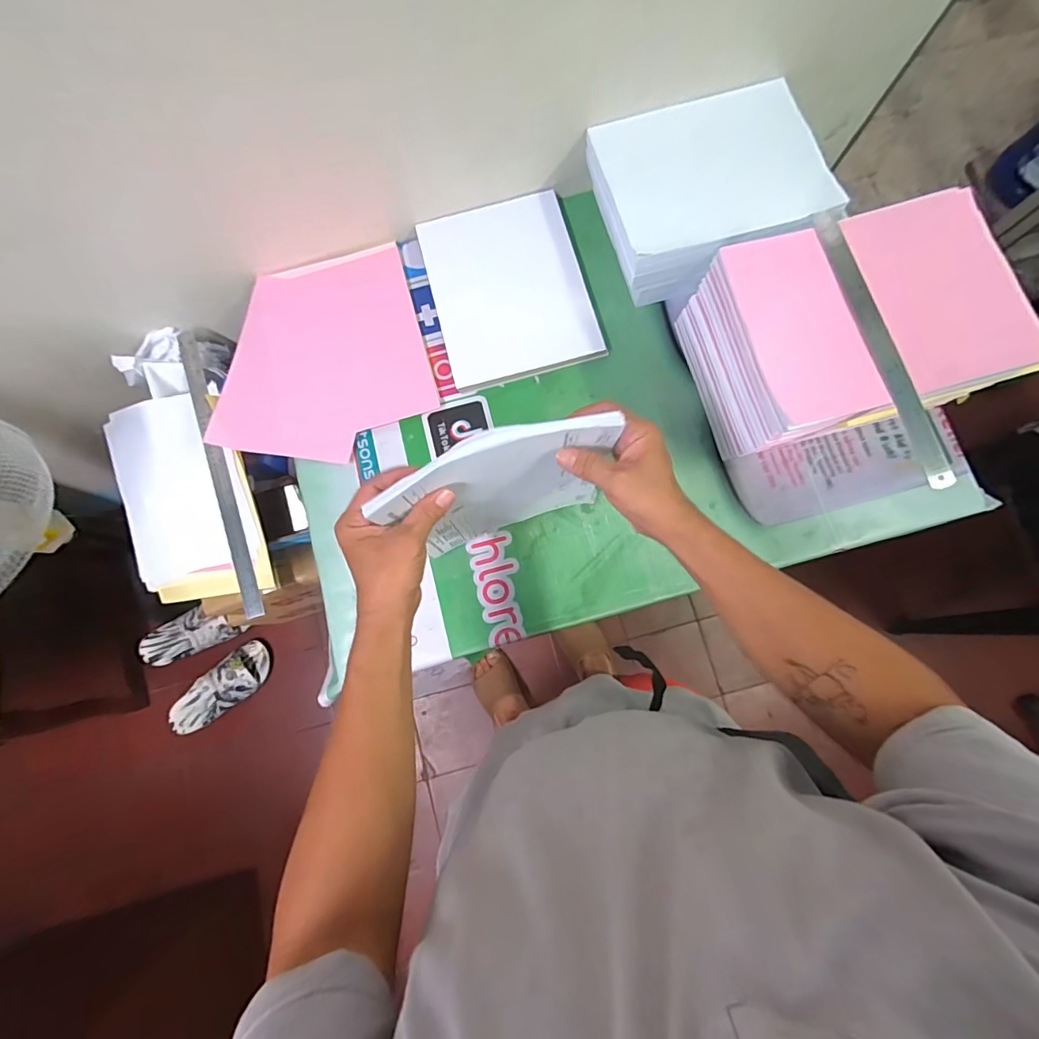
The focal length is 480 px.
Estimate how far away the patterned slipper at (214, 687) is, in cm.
127.1
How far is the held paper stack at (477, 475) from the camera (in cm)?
50.7
